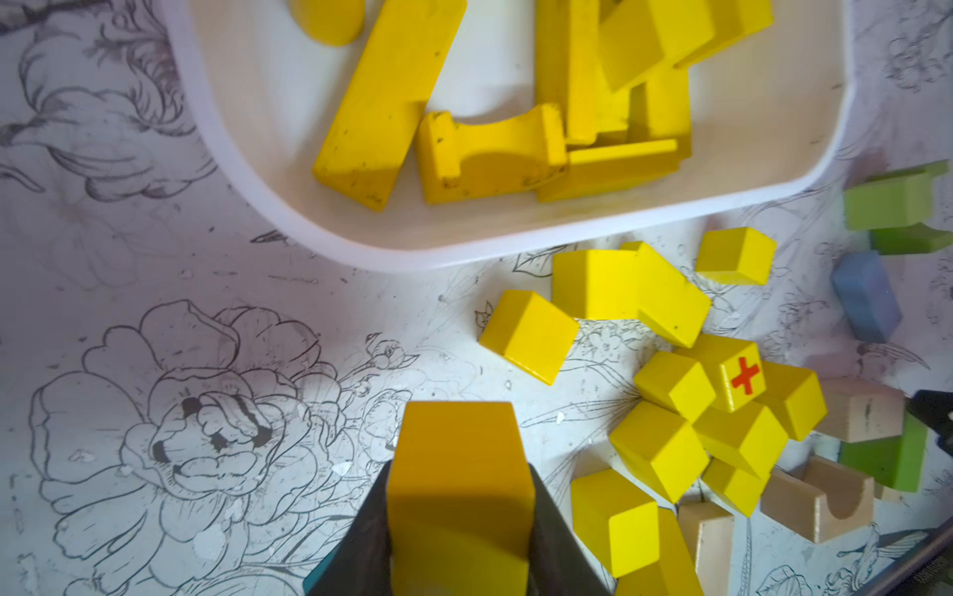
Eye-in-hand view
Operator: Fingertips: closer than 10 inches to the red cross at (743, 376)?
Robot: Yep.
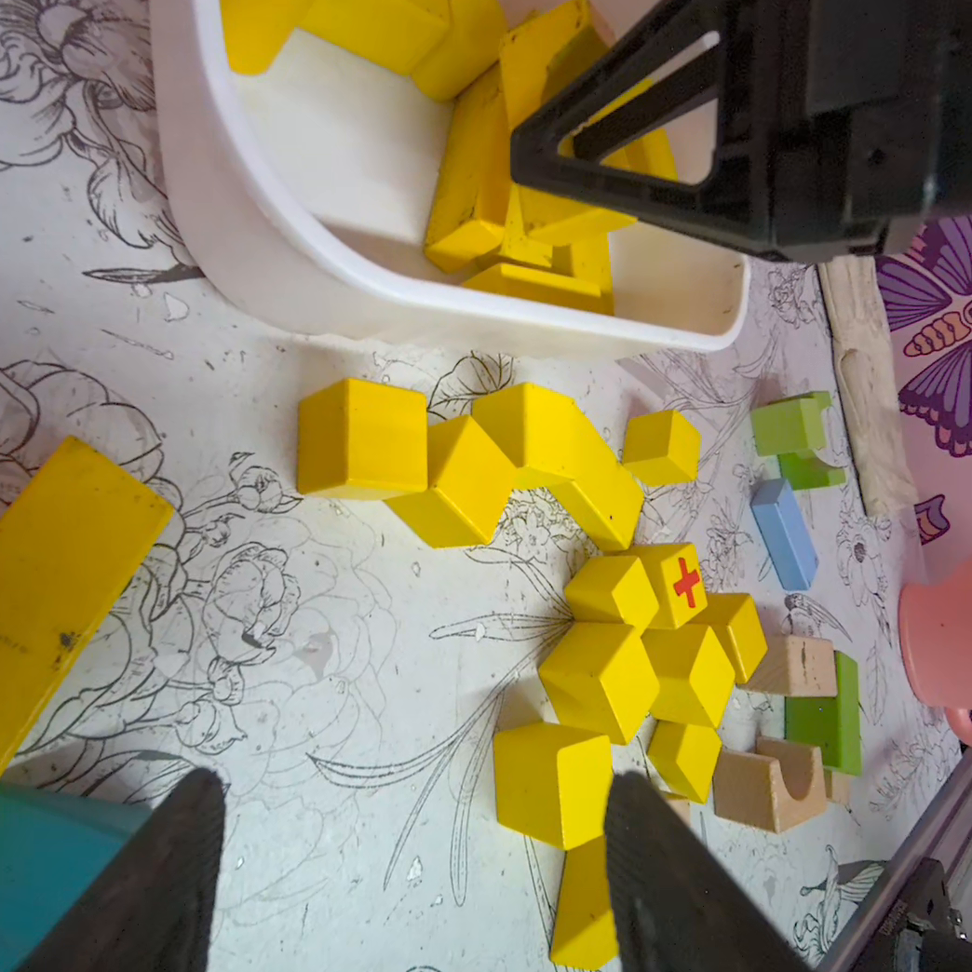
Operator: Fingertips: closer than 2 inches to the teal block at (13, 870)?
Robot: Nope.
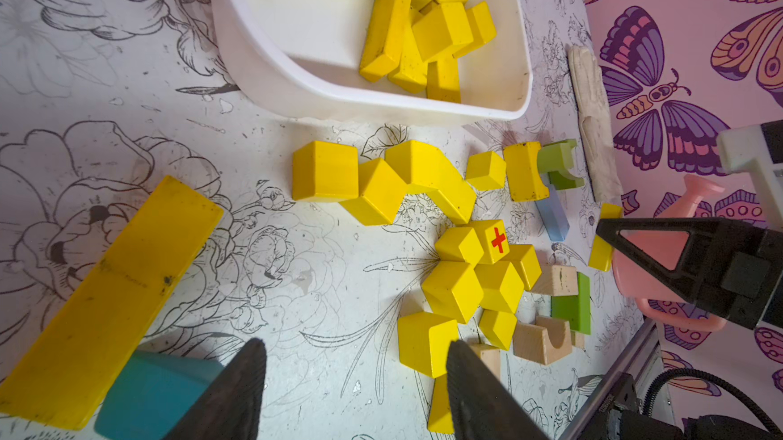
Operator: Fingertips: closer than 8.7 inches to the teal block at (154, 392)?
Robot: Yep.
